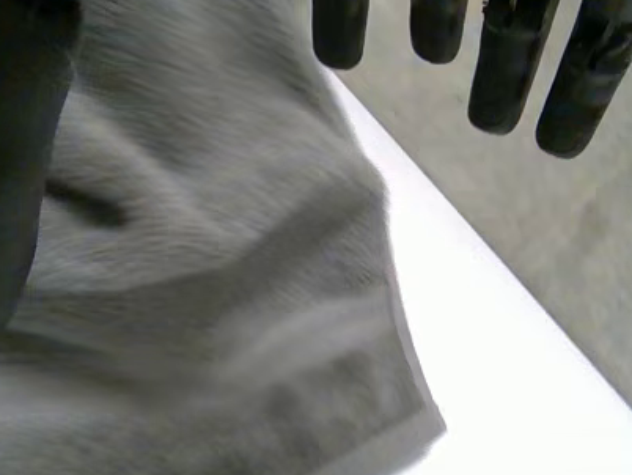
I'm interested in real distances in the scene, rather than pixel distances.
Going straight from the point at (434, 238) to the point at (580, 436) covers 25.2 centimetres.
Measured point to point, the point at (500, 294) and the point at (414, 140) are 27.3 centimetres apart.
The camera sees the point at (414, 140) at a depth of 85.7 centimetres.
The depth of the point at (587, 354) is 68.8 centimetres.
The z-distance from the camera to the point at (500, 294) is 67.7 centimetres.
